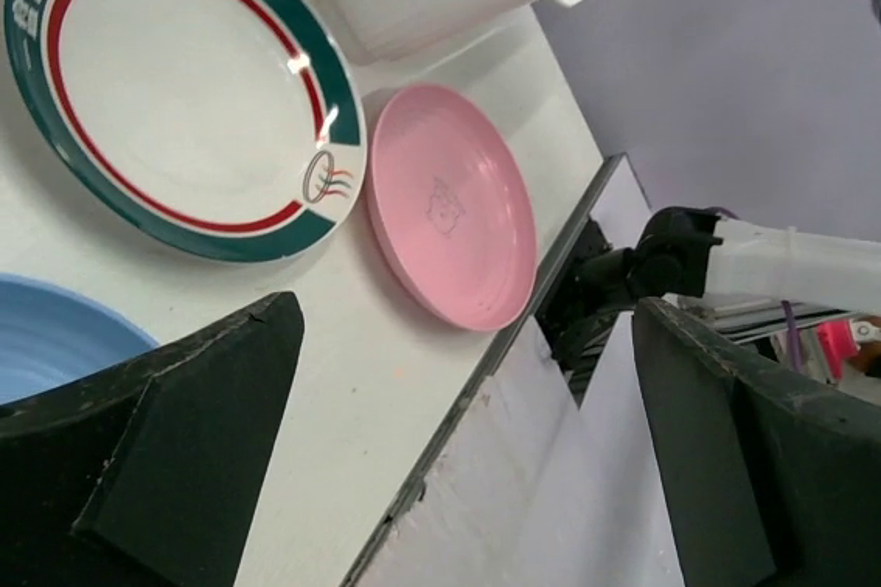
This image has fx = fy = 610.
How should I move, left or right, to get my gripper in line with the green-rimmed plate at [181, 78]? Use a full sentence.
With the gripper as reference, the green-rimmed plate at [181, 78] sits to the left.

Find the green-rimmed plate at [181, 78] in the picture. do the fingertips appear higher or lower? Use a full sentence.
The fingertips are lower in the picture.

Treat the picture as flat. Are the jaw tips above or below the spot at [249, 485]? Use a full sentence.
In the picture, the jaw tips are above the spot at [249, 485].

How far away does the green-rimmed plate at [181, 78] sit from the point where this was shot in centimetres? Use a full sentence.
The estimated depth of the green-rimmed plate at [181, 78] from the camera is 32.3cm.

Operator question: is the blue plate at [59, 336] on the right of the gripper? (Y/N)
N

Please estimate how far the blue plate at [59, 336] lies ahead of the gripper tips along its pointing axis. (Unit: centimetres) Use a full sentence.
The blue plate at [59, 336] lies ahead of the gripper tips, along the gripper axis, by 4.1cm.

